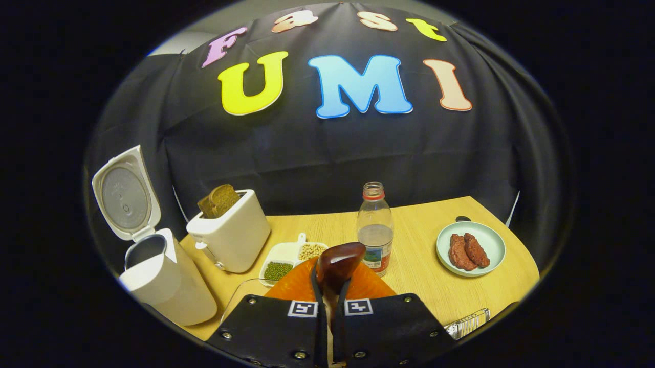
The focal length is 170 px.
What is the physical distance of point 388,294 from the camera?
0.08 metres

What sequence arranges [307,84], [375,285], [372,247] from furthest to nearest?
1. [307,84]
2. [372,247]
3. [375,285]

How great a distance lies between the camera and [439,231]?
0.37 metres

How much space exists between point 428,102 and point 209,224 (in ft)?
2.63

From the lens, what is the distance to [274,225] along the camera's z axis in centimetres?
53.8

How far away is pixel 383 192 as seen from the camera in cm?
22.7

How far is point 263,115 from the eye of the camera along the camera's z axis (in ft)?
1.73

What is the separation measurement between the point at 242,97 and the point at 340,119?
1.326 feet

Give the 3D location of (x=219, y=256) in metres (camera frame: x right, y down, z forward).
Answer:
(-0.243, 0.176, 0.276)

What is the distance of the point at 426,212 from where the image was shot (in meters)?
0.47

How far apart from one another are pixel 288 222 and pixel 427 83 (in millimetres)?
813

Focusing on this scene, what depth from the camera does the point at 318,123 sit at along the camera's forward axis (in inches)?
21.01

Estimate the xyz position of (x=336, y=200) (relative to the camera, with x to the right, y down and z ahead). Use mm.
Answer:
(33, 57, 631)

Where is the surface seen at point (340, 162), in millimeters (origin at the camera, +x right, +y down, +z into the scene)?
(41, -98, 578)

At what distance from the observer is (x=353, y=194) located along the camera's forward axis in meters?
0.62

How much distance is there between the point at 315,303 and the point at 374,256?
213 millimetres

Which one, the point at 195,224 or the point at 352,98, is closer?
the point at 195,224

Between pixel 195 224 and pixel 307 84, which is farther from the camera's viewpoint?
pixel 307 84

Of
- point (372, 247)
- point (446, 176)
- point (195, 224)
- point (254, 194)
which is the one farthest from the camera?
point (446, 176)

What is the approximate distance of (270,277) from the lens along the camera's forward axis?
30.4 centimetres

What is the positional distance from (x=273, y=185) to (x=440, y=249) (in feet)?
2.01

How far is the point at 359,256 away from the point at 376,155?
0.52m
